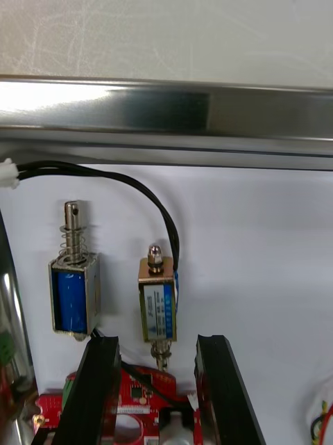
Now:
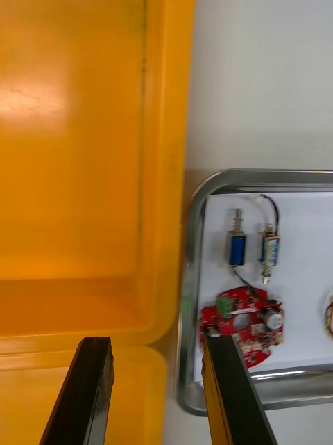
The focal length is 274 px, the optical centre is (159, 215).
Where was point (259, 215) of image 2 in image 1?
[136, 219]
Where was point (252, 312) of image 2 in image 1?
[144, 414]
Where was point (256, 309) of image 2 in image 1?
[150, 409]
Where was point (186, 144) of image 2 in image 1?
out of view
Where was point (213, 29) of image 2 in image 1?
out of view
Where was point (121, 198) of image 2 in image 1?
out of view
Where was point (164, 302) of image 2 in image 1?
out of view
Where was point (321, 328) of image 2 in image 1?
out of view
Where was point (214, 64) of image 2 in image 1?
out of view
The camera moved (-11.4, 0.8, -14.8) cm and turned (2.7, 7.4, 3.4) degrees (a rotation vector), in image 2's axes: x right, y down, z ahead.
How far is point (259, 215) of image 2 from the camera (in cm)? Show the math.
Same point in image 1: (136, 219)
Lens distortion: small
With the camera's turn undone = (136, 219) rotated by (-2.7, -7.4, -3.4) degrees = (100, 235)
Shift in x = 100 - 259 = -159 px
Pixels from centre = 100 - 159 = -59 px
Depth = (focal length · move right - pixels from centre · move ahead) / shift = (274 · (-11.4) - (-59) · (-14.8)) / (-159) = (-3123.6 - 873.2) / (-159) = -3996.8 / (-159) = 25.1 cm
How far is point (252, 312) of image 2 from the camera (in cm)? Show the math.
Same point in image 1: (144, 414)
Lens distortion: small
With the camera's turn undone = (144, 414) rotated by (-2.7, -7.4, -3.4) degrees = (120, 439)
Shift in x = 120 - 252 = -132 px
Pixels from centre = 120 - 159 = -39 px
Depth = (focal length · move right - pixels from centre · move ahead) / shift = (274 · (-11.4) - (-39) · (-14.8)) / (-132) = (-3123.6 - 577.2) / (-132) = -3700.8 / (-132) = 28.0 cm
